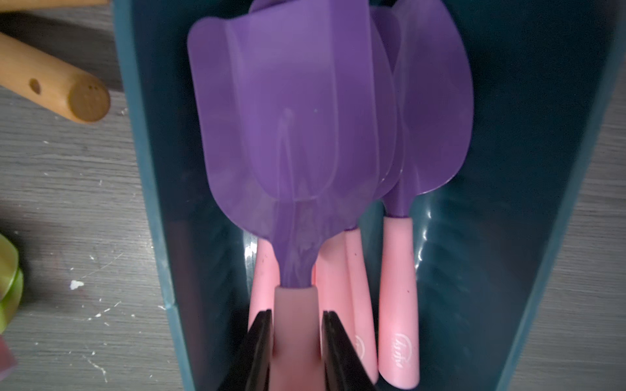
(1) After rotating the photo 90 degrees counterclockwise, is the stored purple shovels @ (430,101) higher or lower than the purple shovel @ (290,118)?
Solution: Higher
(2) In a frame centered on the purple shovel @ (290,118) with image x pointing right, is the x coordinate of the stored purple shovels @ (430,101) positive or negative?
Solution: Positive
